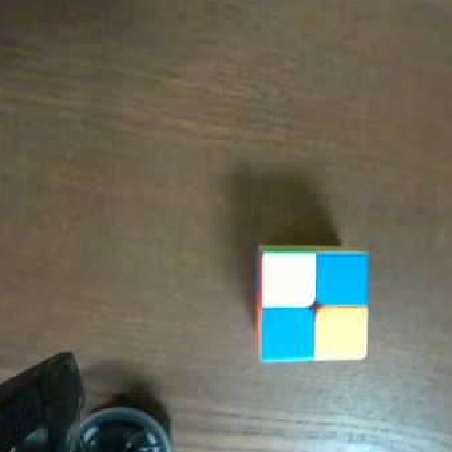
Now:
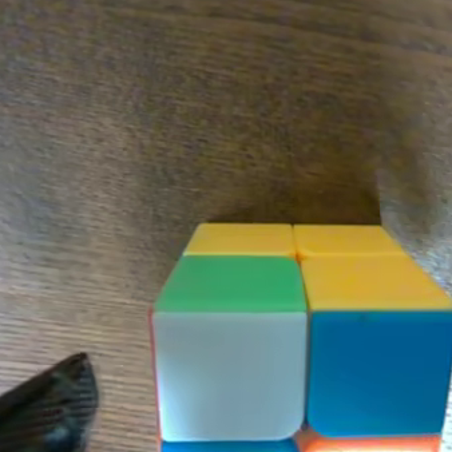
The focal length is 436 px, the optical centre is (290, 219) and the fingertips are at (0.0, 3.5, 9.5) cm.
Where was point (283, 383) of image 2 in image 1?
[308, 282]
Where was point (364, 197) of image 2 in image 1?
[330, 232]
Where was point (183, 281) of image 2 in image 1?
[268, 249]
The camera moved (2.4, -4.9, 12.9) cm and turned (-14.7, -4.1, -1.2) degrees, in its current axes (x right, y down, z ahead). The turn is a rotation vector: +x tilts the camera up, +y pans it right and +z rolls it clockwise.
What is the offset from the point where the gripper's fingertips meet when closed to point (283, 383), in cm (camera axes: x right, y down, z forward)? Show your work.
In image 1: (308, 282)
Lens distortion: small
With the camera's turn undone = (308, 282) rotated by (14.7, 4.1, 1.2) degrees = (339, 170)
Parallax in y = 170 - 383 = -213 px
Pixels from centre = 170 - 219 = -49 px
Depth = (focal length * move down - pixels from centre * move ahead) / parallax = (436 * (-4.9) - (-49) * 12.9) / (-213) = (-2136.4 - (-632.1)) / (-213) = -1504.3 / (-213) = 7.1 cm
Right of the camera = (x - centre x) * depth / focal length = (283 - 290) * 7.1 / 436 = -0.1 cm
Down from the camera = (y - centre y) * depth / focal length = (383 - 219) * 7.1 / 436 = 2.7 cm
Offset = (right, down, depth) - fingertips = (-0.1, 2.7, 7.1) - (0.0, 3.5, 9.5) = (-0.1, -0.8, -2.4) cm
Would the fingertips close on that exact spot? maybe
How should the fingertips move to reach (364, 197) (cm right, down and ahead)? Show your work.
In image 1: (330, 232)
Lens distortion: small
With the camera's turn undone = (330, 232) rotated by (14.7, 4.1, 1.2) degrees = (364, 119)
Parallax in y = 119 - 197 = -78 px
Pixels from centre = 119 - 219 = -100 px
Depth = (focal length * move down - pixels from centre * move ahead) / parallax = (436 * (-4.9) - (-100) * 12.9) / (-78) = (-2136.4 - (-1290)) / (-78) = -846.4 / (-78) = 10.9 cm
Right of the camera = (x - centre x) * depth / focal length = (364 - 290) * 10.9 / 436 = 1.9 cm
Down from the camera = (y - centre y) * depth / focal length = (197 - 219) * 10.9 / 436 = -0.6 cm
Offset = (right, down, depth) - fingertips = (1.9, -0.6, 10.9) - (0.0, 3.5, 9.5) = (1.9, -4.1, 1.4) cm
Would the fingertips close on that exact spot? no
